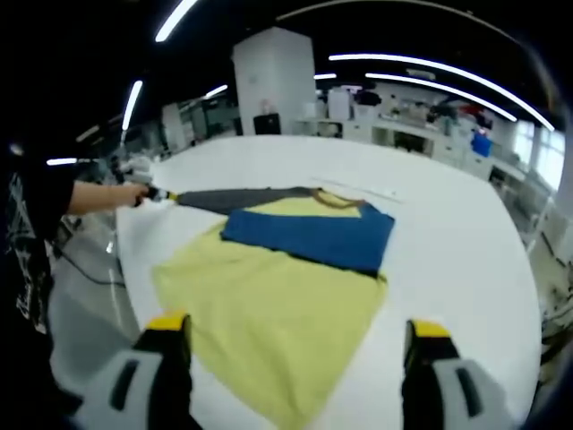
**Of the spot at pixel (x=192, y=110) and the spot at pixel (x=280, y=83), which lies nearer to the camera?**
the spot at pixel (x=280, y=83)

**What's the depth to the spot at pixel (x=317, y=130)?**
9.6 feet

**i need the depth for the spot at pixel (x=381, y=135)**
7.3 feet

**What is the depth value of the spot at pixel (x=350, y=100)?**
6.4 feet

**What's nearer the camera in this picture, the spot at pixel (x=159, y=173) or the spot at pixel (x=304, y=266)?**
the spot at pixel (x=304, y=266)

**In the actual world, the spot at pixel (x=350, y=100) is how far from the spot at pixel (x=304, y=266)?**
8.3 feet

